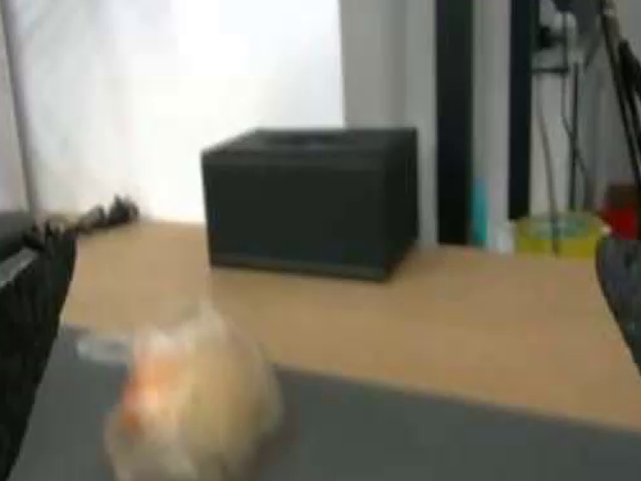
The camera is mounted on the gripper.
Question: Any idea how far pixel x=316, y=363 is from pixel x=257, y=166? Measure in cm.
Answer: ~20.0 cm

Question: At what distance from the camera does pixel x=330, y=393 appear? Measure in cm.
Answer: ~43.2 cm

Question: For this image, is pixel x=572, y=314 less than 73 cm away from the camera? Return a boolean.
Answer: true

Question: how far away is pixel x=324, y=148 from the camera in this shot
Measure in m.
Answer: ~0.599 m

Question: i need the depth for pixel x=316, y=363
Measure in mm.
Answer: ~473 mm

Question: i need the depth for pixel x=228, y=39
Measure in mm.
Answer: ~751 mm

